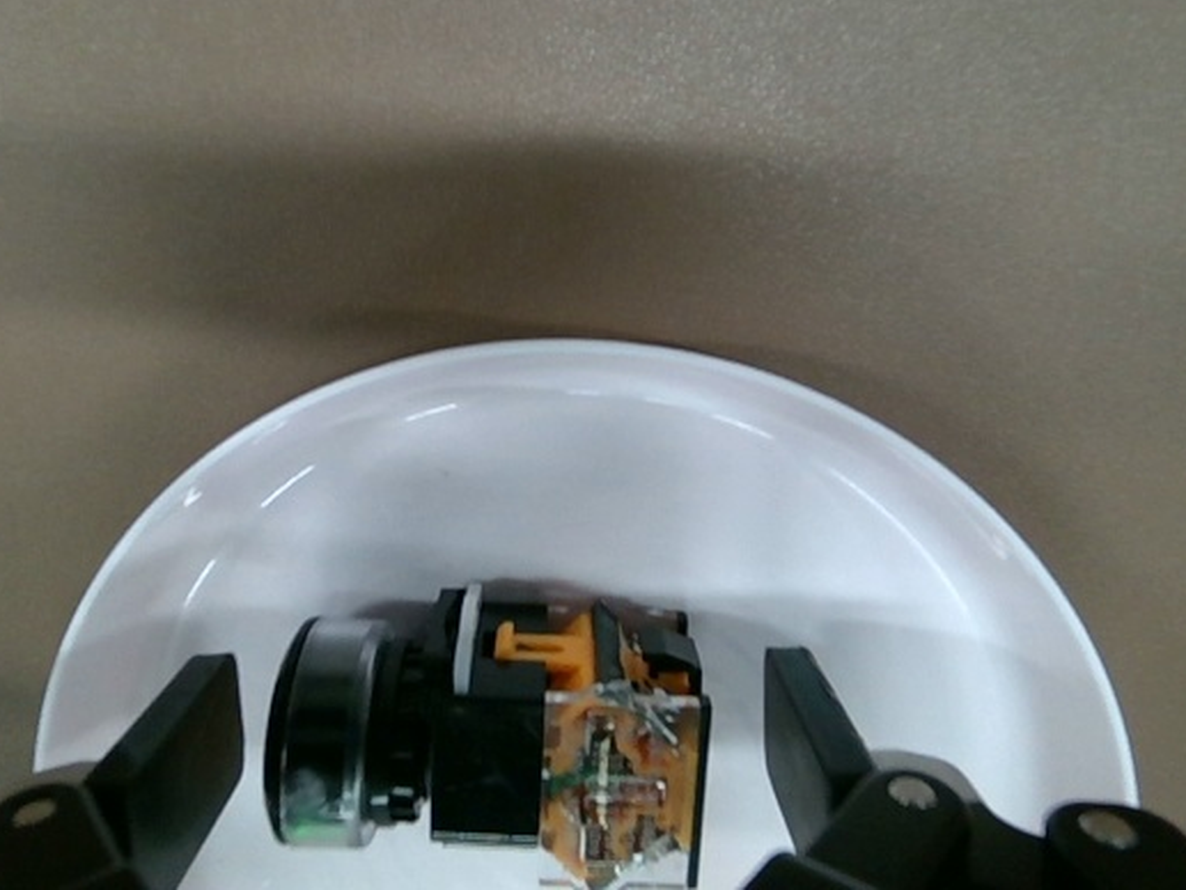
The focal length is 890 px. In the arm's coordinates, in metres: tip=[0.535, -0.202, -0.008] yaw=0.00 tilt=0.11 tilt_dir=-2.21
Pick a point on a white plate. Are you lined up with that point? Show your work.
White plate: at (675, 478)
Going straight down, the gripper lands at: (501, 666)
Error right in the image ~ 0.031 m
Error up in the image ~ 0.039 m
Image right, in the arm's axes = (cos(yaw), sin(yaw)) = (cos(0.00), sin(0.00)) = (1.000, 0.000)
Image up, in the arm's axes = (-sin(yaw), cos(yaw)) = (0.000, 1.000)
Move = error right * image right + error up * image up = 0.031 * (1.000, 0.000) + 0.039 * (0.000, 1.000) = (0.031, 0.039) m
Target = tip + move = (0.535, -0.202) + (0.031, 0.039) = (0.566, -0.163) m
Length of the move = sqrt(0.031**2 + 0.039**2) = 0.050 m
Lined up (within 0.02 m)? 0.050 >= 0.02, so no
